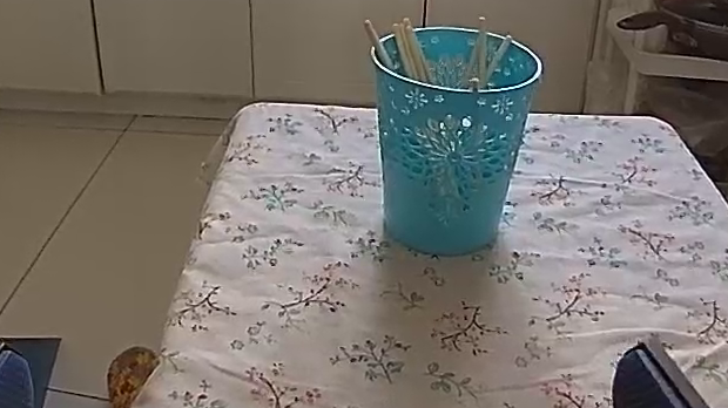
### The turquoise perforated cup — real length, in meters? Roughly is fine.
around 0.19 m

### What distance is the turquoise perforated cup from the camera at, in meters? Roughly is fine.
around 0.53 m

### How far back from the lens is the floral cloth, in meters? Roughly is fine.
around 0.50 m

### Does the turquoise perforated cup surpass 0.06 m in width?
yes

